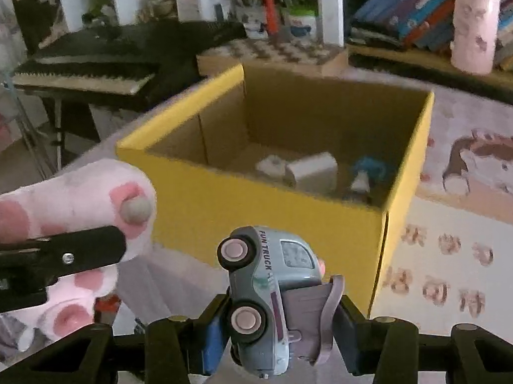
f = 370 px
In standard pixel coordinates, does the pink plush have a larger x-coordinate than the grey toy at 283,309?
no
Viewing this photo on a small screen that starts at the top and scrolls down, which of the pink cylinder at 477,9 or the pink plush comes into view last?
the pink plush
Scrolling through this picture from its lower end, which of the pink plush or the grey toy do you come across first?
the grey toy
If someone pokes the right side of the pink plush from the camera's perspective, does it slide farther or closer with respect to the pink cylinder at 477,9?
farther
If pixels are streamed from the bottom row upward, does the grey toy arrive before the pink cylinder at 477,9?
yes
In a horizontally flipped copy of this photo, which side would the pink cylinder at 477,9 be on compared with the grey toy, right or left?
left
